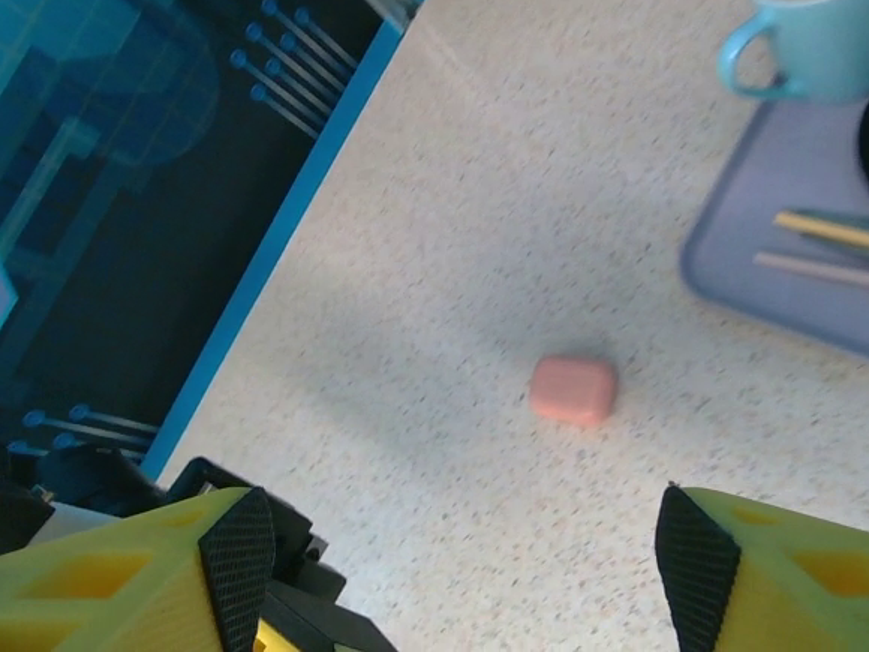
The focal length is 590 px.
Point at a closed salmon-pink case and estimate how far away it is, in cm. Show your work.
Position in the image: (574, 387)
Endpoints: (529, 388), (616, 393)
Size in the image = sqrt((616 - 529)**2 + (393 - 388)**2) = 87 px
Real size ~ 5.9 cm
Depth = focal length * real size / size in the image = 590 * 5.9 / 87 = 40.0 cm
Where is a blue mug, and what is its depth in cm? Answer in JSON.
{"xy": [835, 0], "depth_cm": 29.2}
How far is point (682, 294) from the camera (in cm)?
39.1
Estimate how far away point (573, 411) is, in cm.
38.5
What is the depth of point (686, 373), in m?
0.37
